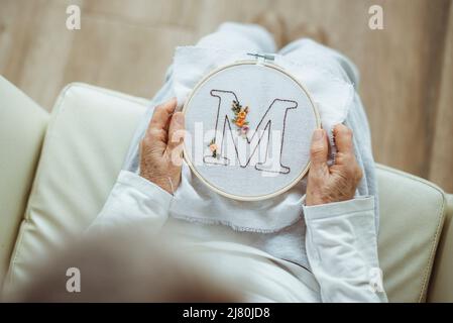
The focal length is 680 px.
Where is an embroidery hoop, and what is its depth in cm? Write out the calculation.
Pixel: (206, 180)
Opposite edges: (243, 200), (253, 60)
Apparent span = √((253 − 243)² + (200 − 60)²) = 140 px
True span ≈ 20.1 cm
Distance = focal length × true span / apparent span = 680 × 20.1 / 140 = 97.6 cm
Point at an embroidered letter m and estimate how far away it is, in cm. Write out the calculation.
Pixel: (252, 137)
Opposite edges: (215, 128), (284, 141)
Apparent span = √((284 − 215)² + (141 − 128)²) = 70 px
True span ≈ 10.0 cm
Distance = focal length × true span / apparent span = 680 × 10.0 / 70 = 97.1 cm
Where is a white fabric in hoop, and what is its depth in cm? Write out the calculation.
Pixel: (276, 206)
Opposite edges: (220, 222), (285, 57)
Apparent span = √((285 − 220)² + (222 − 57)²) = 177 px
True span ≈ 25.7 cm
Distance = focal length × true span / apparent span = 680 × 25.7 / 177 = 98.7 cm
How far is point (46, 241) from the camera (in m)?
1.004
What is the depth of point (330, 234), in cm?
93.5
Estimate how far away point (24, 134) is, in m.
1.013
